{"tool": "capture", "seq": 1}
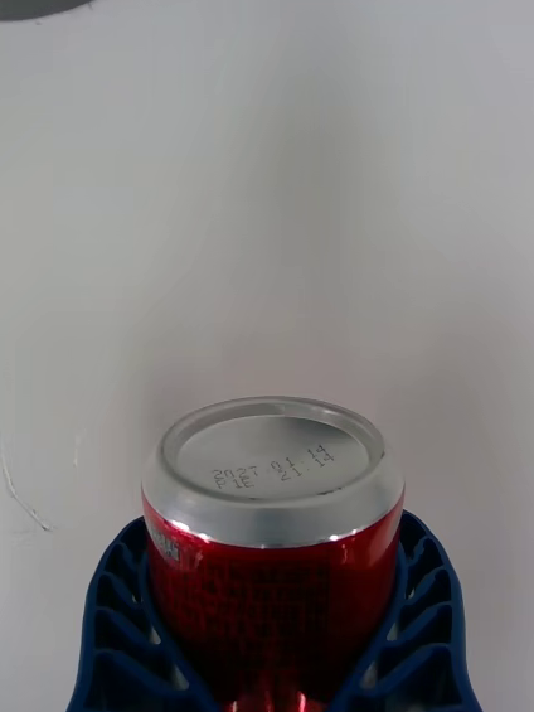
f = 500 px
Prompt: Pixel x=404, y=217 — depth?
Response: 17.3 centimetres.

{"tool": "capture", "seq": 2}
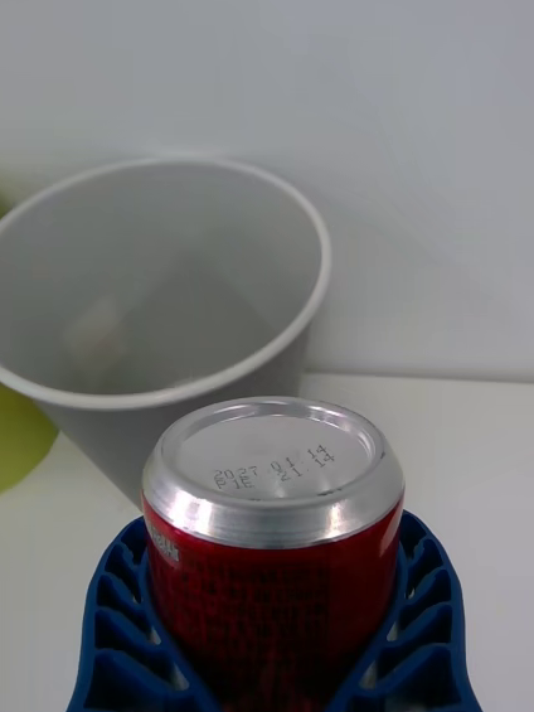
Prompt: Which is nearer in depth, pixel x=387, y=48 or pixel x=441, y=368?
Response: Pixel x=387, y=48 is nearer the lens.

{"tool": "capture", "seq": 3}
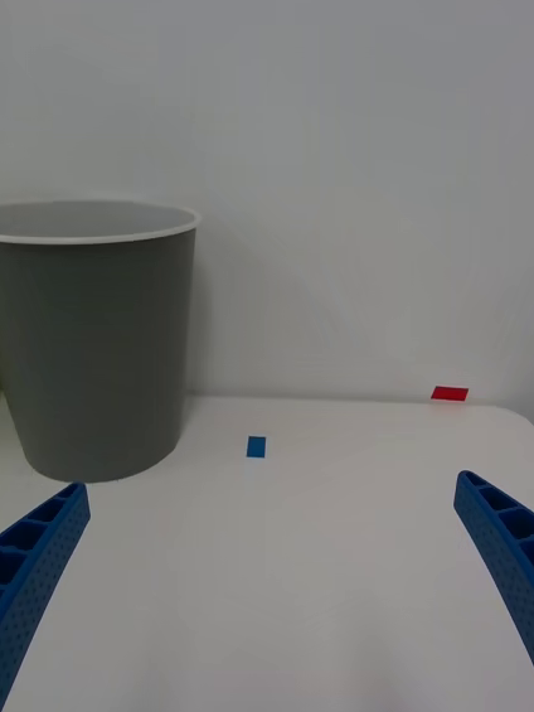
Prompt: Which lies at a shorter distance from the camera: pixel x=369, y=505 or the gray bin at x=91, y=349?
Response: The gray bin at x=91, y=349 is the nearer one.

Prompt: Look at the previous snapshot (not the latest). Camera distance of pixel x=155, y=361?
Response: Somewhere near 44.2 centimetres.

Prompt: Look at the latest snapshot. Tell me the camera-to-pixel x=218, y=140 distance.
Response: Maybe 49.4 centimetres.

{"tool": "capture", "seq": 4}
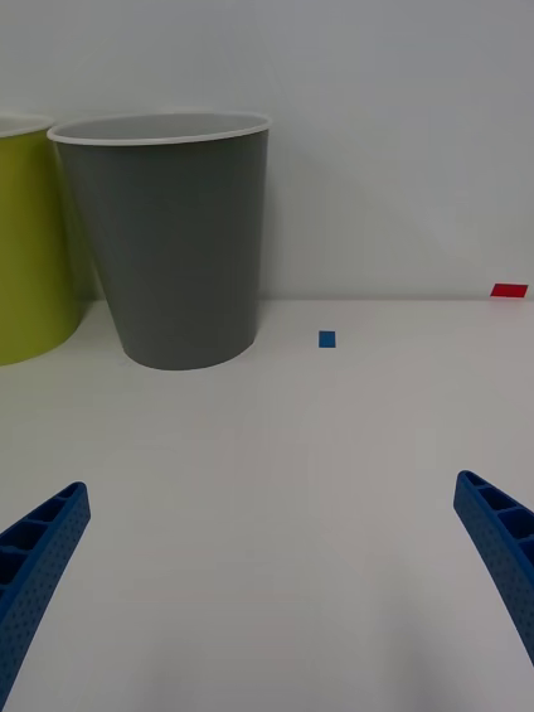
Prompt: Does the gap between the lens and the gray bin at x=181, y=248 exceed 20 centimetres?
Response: Yes.

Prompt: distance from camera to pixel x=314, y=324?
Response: Roughly 59.6 centimetres.

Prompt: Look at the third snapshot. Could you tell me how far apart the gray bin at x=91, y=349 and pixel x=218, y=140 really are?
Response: Approximately 25.3 centimetres.

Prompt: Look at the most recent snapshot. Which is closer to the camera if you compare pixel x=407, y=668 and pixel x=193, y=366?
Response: Pixel x=407, y=668 is in front.

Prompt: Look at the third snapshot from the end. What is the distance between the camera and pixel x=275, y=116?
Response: Somewhere near 31.4 centimetres.

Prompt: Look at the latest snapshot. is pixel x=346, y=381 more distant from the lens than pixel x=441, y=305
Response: No.

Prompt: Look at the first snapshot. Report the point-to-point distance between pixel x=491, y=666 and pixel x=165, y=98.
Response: I get 23.2 centimetres.

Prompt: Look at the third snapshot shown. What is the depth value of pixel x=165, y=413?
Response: Pixel x=165, y=413 sits about 47.0 centimetres away.

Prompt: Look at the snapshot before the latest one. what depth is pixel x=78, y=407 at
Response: That's 41.1 centimetres.

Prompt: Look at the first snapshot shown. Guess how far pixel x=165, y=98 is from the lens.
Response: Close to 17.8 centimetres.

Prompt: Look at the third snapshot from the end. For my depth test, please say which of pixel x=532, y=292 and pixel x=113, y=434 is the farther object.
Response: Pixel x=532, y=292 is further away.

